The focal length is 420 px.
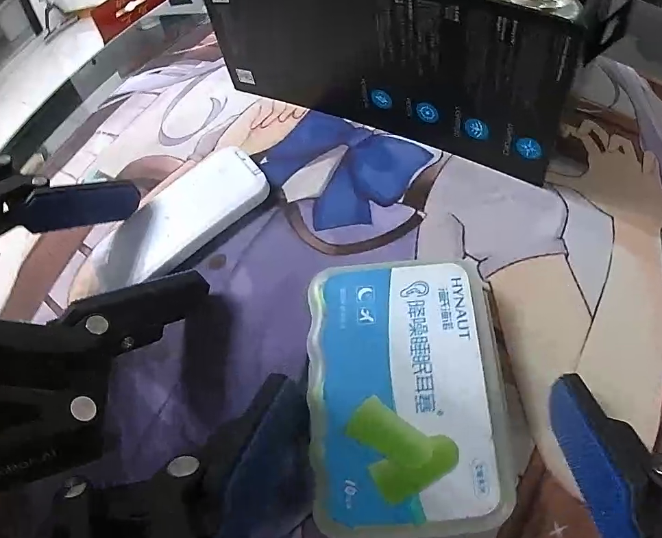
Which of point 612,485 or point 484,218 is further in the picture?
point 484,218

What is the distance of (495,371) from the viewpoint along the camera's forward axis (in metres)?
0.103

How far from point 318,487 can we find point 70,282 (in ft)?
0.507

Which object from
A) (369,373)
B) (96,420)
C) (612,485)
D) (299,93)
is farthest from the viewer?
(299,93)

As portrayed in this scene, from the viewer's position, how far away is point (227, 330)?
0.479 ft

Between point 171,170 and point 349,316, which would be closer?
point 349,316

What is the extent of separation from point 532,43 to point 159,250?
15.5 cm

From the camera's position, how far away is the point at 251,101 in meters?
0.215

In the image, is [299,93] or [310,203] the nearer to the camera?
[310,203]

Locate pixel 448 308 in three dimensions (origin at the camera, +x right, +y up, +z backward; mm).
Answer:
(33, -11, -114)

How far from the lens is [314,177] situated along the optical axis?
174 millimetres

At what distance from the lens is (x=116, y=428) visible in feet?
0.444

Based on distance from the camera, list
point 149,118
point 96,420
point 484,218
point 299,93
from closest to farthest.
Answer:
1. point 96,420
2. point 484,218
3. point 299,93
4. point 149,118

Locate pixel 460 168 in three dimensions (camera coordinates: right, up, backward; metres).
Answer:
(0.052, 0.041, -0.162)

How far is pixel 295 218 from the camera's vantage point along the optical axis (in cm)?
16.5

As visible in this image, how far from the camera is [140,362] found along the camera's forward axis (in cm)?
14.7

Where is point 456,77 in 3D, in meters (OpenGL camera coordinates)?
(0.041, 0.067, -0.131)

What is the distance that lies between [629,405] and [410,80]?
0.456 feet

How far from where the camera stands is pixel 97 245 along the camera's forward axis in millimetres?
184

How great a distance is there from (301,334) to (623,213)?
13.2 cm

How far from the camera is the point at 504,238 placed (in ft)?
0.466

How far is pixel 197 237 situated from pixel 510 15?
0.445ft

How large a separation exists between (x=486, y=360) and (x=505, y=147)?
0.086 metres
